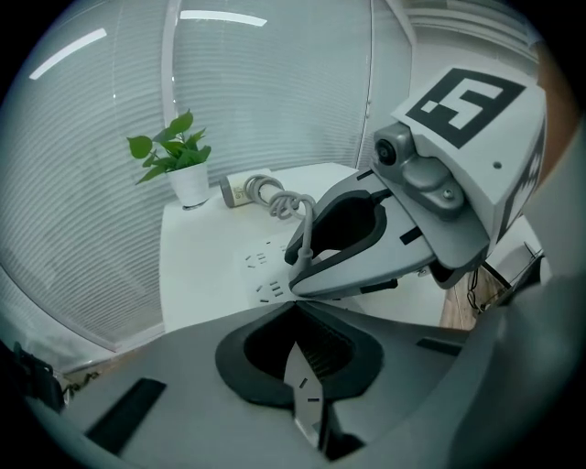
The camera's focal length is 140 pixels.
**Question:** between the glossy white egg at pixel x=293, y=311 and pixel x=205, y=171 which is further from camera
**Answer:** Not in frame.

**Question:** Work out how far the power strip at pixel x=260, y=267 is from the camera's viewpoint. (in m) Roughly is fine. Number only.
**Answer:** 0.15

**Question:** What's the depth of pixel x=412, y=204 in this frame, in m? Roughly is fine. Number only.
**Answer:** 0.07

